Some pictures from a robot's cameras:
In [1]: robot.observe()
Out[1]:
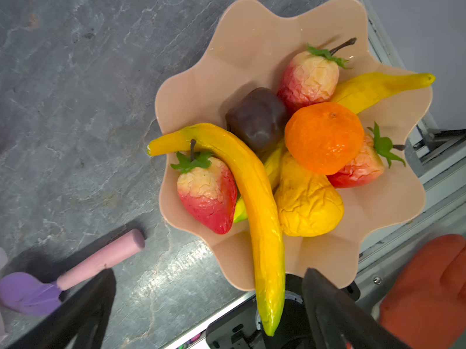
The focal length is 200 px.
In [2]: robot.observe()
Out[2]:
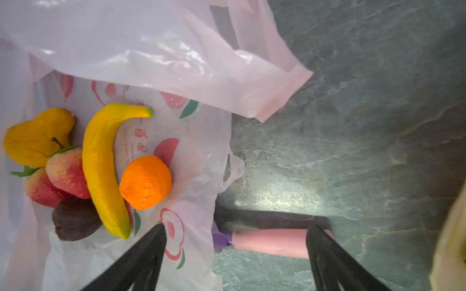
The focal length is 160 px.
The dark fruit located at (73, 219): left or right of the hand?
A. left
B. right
A. left
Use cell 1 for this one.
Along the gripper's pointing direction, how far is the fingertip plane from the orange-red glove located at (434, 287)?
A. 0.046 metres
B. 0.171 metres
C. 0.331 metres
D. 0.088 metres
D. 0.088 metres
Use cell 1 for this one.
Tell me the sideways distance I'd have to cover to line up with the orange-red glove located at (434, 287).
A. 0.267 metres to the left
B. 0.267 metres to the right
B. 0.267 metres to the right
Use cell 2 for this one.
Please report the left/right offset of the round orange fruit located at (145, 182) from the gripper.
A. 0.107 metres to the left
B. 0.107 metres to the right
A. 0.107 metres to the left
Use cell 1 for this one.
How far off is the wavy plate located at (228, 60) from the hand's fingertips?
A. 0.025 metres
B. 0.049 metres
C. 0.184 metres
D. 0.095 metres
C. 0.184 metres
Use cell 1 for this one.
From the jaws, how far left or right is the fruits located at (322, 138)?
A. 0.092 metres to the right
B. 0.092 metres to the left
A. 0.092 metres to the right
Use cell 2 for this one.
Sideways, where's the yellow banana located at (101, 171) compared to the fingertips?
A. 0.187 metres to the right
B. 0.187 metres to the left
B. 0.187 metres to the left
